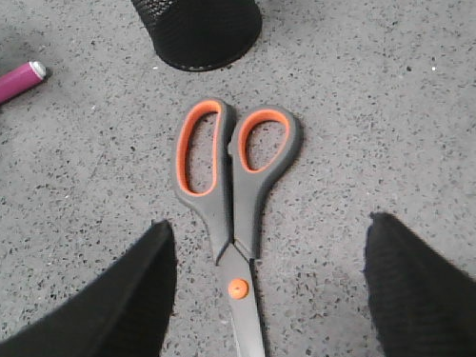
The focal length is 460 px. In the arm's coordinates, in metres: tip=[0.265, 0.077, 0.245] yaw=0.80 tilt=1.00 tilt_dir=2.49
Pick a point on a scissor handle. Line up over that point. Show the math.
Scissor handle: at (211, 204)
Spot straight below the gripper: (329, 349)
Gap right in the image ≈ -0.056 m
Gap up in the image ≈ 0.074 m
Image right, in the arm's axes = (cos(yaw), sin(yaw)) = (cos(0.80), sin(0.80)) = (0.697, 0.717)
Image up, in the arm's axes = (-sin(yaw), cos(yaw)) = (-0.717, 0.697)
Move = gap right × image right + gap up × image up = -0.056 × (0.697, 0.717) + 0.074 × (-0.717, 0.697) = (-0.092, 0.011) m
New position = tip + move = (0.265, 0.077) + (-0.092, 0.011) = (0.173, 0.088) m
Distance to move = √((-0.092)² + 0.011²) = 0.093 m
Lined up to begin with (within 0.02 m)? 0.093 ≥ 0.02, so no
